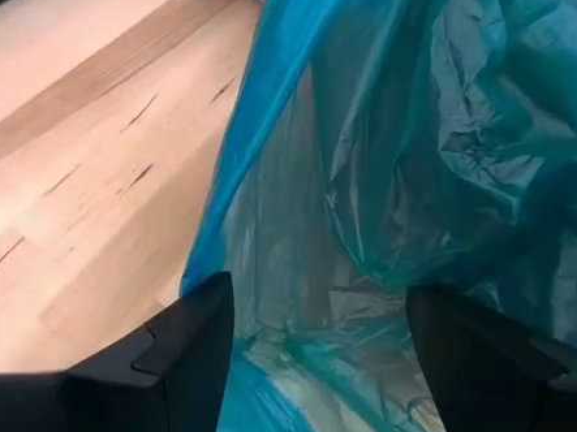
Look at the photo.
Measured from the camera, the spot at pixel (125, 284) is 25.2 centimetres away.
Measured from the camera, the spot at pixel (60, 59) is 26.4 centimetres away.
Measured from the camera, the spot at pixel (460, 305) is 8.4 centimetres away.
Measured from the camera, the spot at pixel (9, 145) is 23.8 centimetres away.
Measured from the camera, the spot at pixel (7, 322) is 21.8 centimetres away.
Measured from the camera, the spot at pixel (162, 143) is 28.5 centimetres away.
